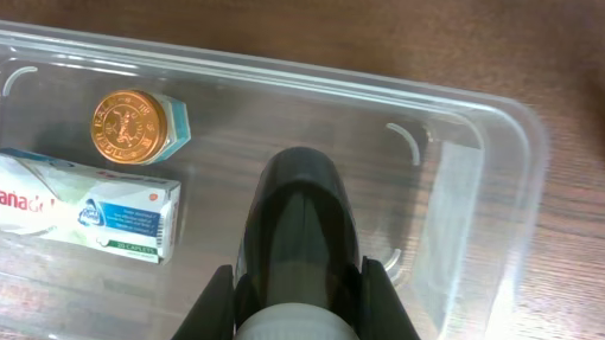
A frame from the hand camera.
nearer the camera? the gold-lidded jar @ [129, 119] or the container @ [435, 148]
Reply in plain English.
When the gold-lidded jar @ [129, 119] and the container @ [435, 148] are compared by distance to the camera, the closer is the gold-lidded jar.
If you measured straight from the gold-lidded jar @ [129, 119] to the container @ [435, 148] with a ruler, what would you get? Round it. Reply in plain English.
The container @ [435, 148] lies at a distance from the gold-lidded jar @ [129, 119] of about 0.18 metres.
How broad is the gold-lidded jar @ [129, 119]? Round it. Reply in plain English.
The width across the gold-lidded jar @ [129, 119] works out to 0.04 metres.
